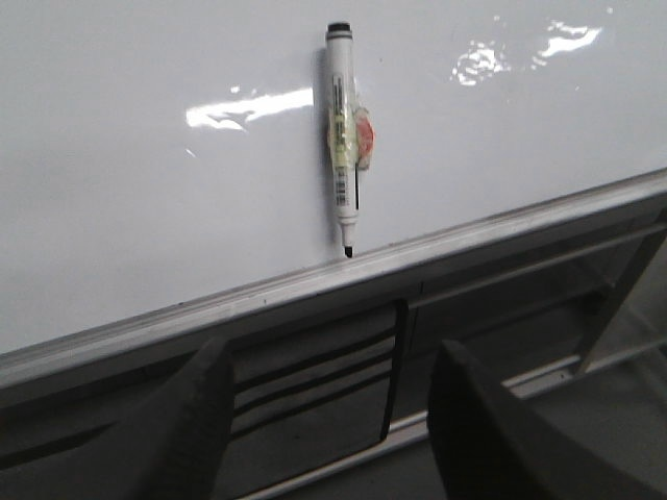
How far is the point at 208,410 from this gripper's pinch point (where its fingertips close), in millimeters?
32

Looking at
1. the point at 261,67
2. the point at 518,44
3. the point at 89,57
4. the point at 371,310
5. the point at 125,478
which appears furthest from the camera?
the point at 371,310

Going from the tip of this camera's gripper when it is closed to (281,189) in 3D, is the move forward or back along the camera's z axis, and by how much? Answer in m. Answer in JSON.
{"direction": "forward", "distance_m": 0.195}

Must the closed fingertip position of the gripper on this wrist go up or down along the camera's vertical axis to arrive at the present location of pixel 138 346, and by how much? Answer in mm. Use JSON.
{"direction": "down", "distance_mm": 35}

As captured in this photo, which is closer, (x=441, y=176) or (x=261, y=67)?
(x=261, y=67)

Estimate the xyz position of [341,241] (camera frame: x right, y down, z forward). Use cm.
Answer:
(0.5, 0.8, 33.0)

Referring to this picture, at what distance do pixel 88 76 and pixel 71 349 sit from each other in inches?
5.87

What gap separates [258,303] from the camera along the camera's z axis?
12.44 inches

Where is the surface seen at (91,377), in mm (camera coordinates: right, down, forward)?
(-142, 87, 303)

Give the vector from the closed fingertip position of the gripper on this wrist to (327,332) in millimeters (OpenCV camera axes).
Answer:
(-5, 52, 307)

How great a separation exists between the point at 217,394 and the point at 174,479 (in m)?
0.023

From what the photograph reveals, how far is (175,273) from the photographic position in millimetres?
301

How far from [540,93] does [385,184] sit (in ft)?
0.416

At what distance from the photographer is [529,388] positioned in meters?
0.737

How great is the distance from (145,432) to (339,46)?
0.832 feet

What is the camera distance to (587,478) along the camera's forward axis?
6.7cm

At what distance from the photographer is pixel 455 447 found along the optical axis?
0.317 ft

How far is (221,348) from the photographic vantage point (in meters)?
0.104

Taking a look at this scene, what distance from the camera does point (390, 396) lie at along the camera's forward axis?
1.791ft

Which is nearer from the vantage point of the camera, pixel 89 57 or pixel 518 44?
pixel 89 57

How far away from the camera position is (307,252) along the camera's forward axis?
32.4cm

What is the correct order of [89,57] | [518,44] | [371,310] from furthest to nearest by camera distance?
[371,310] → [518,44] → [89,57]

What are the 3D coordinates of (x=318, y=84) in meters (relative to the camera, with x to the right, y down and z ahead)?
(-0.009, -0.086, 0.307)

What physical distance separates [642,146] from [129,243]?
0.364 metres

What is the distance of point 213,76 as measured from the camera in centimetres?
28.9

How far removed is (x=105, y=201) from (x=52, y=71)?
71 millimetres
